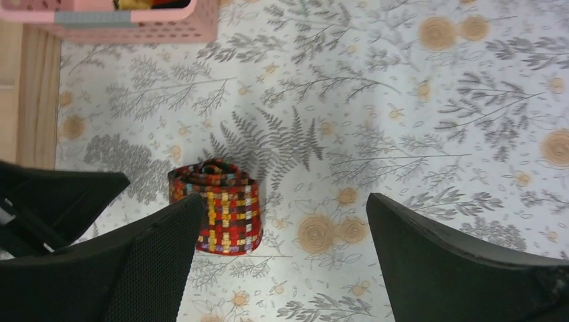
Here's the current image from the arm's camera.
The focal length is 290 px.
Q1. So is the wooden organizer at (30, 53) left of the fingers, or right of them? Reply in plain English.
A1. Left, as far as I can tell.

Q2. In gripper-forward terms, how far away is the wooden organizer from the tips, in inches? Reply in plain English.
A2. Something like 9.1 inches.

